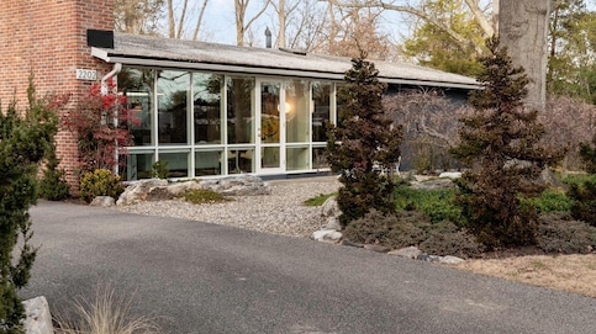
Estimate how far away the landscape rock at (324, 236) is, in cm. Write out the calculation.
Opposite edges: (311, 234), (342, 237)
Real size ≈ 38.4 cm
Size in the image = sqrt((342 - 311)^2 + (237 - 234)^2) = 31 px
Focal length ≈ 570 px
Distance = focal length * real size / size in the image = 570 * 38.4 / 31 = 706.1 cm
